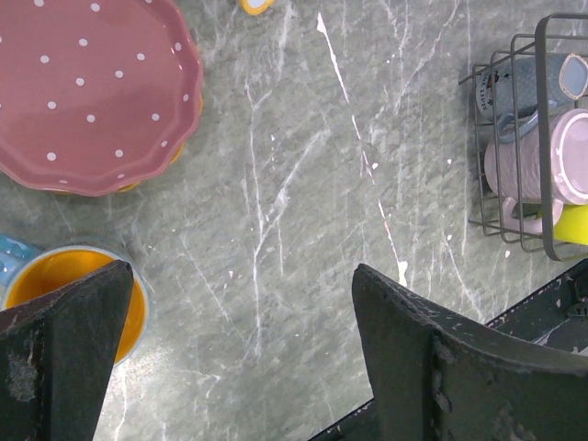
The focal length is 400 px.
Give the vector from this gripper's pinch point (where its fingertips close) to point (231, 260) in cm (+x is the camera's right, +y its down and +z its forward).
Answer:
(-4.2, 2.2, 24.6)

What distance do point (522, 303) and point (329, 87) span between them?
1.338 feet

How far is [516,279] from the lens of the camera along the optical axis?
0.57 meters

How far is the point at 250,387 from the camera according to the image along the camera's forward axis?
0.41m

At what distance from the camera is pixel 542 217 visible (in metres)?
0.42

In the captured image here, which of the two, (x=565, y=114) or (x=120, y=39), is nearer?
(x=120, y=39)

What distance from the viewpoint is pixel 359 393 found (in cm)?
46.7

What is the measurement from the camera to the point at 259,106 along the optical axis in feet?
1.32

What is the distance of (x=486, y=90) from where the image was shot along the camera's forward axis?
1.587 feet

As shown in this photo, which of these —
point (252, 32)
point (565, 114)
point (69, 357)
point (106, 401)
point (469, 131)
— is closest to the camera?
point (69, 357)

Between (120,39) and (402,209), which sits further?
(402,209)

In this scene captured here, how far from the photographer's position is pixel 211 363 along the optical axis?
15.30 inches

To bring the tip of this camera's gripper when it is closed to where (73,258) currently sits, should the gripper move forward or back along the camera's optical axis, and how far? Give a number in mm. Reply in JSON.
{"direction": "forward", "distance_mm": 88}

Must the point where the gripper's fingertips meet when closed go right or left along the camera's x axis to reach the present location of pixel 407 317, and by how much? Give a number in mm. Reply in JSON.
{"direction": "right", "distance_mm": 47}

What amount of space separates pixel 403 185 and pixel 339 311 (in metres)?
0.17

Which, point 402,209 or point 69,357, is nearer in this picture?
point 69,357

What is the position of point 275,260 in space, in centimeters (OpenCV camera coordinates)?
(-2.1, 4.2, 41.5)

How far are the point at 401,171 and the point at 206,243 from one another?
0.814 feet

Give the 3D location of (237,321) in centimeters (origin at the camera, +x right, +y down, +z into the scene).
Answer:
(-5.8, 10.2, 39.9)

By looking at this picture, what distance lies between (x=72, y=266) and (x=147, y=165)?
116mm

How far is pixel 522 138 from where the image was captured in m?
0.45

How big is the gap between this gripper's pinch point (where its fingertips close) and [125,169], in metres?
0.22

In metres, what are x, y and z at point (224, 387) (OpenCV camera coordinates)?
(-0.071, 0.169, 0.395)

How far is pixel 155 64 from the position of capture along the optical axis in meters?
0.33

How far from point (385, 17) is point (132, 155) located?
0.33 m

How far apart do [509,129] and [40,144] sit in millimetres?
473

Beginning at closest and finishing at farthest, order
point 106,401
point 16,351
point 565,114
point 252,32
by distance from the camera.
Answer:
point 16,351, point 106,401, point 252,32, point 565,114
